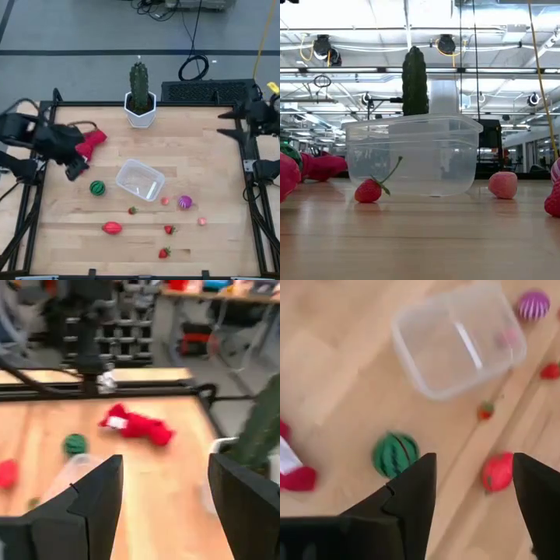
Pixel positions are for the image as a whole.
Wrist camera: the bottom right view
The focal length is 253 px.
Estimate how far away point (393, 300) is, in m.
0.380
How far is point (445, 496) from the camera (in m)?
0.390
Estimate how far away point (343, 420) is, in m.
0.344
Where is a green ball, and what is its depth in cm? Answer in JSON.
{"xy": [394, 454], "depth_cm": 31.6}
